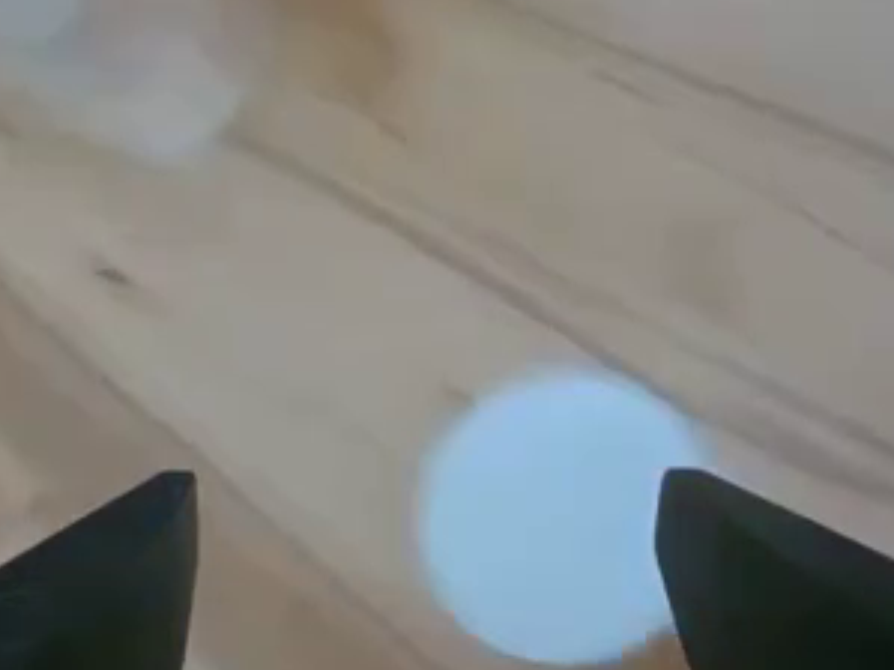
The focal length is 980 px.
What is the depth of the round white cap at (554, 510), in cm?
15.2
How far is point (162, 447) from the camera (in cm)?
26.1
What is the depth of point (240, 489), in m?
0.247
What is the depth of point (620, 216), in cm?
23.2
